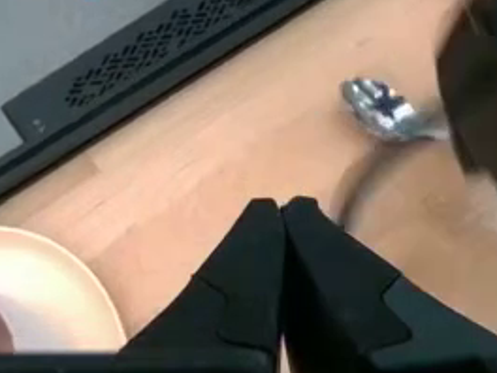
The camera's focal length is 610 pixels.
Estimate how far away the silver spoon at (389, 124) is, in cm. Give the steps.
Real span ≈ 3.2 cm
Edges: (383, 140), (401, 97)
Span in the image = √((401 − 383)² + (140 − 97)²) = 47 px
Distance from the camera = focal length × real span / span in the image = 610 × 3.2 / 47 = 41.5 cm
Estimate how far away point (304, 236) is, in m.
0.088
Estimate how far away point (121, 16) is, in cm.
151.6
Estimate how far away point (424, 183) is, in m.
0.392
